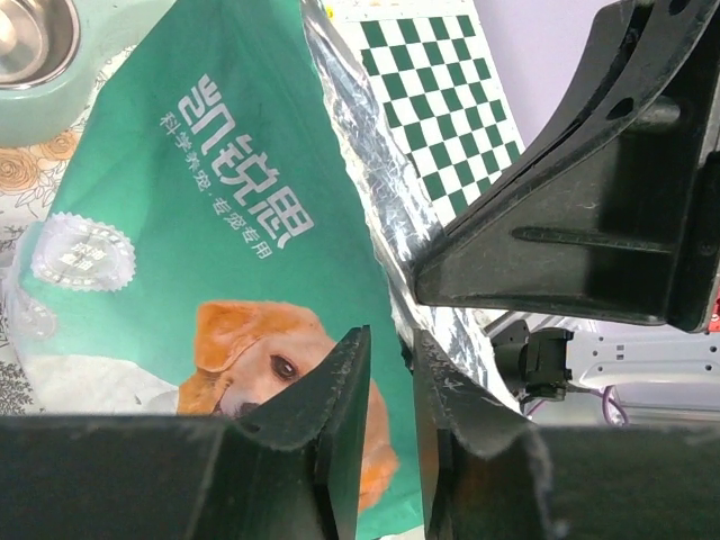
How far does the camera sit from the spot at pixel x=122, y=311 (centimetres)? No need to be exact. About 22 centimetres.
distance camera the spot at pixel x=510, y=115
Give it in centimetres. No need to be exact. Depth: 83 centimetres.
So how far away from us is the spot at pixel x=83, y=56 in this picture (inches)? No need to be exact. I'd estimate 16 inches.
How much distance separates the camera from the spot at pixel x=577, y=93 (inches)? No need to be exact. The camera is 6 inches from the spot at pixel x=577, y=93.
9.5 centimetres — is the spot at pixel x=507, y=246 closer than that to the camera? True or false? False
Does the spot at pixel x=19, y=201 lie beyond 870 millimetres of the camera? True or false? False
